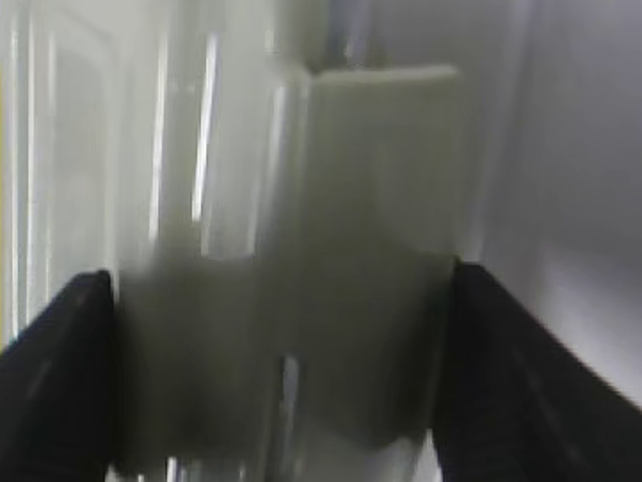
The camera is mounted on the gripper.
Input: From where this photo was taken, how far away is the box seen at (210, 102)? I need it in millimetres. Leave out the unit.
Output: 94
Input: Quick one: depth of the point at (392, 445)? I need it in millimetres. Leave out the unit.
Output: 113
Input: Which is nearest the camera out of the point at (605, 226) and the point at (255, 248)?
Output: point at (255, 248)
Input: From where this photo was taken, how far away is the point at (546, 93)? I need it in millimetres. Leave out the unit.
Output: 139
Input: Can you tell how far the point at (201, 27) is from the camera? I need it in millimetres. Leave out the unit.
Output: 93
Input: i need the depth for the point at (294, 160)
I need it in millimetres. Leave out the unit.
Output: 88
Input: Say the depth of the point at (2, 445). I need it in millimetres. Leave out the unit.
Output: 78
